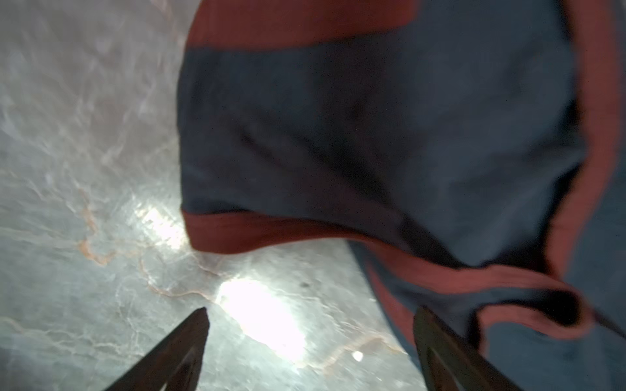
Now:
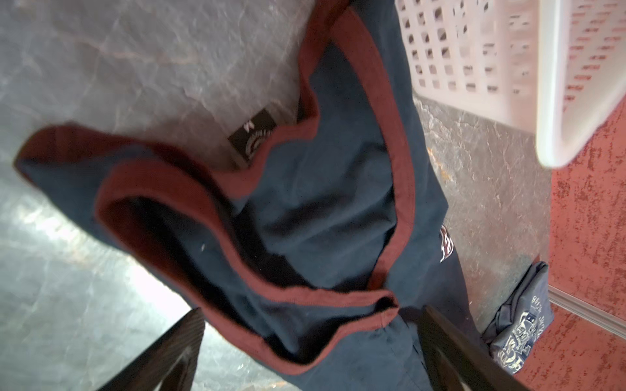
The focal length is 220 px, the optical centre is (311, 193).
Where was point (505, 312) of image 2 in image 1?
out of view
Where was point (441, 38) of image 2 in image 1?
out of view
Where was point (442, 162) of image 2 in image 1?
out of view
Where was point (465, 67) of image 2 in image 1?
out of view
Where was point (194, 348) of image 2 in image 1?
on the gripper
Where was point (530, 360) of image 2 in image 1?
out of view
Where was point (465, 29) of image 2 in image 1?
out of view
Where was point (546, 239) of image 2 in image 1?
out of view
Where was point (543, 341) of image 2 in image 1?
out of view
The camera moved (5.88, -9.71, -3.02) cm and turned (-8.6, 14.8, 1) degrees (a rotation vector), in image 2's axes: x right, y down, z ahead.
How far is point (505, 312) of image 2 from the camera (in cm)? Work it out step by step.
Same point in image 1: out of view, so can't triangulate
Depth by eye ≈ 49.3 cm
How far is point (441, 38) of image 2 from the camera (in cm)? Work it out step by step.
Same point in image 1: out of view, so can't triangulate
Depth by eye ≈ 13.5 cm
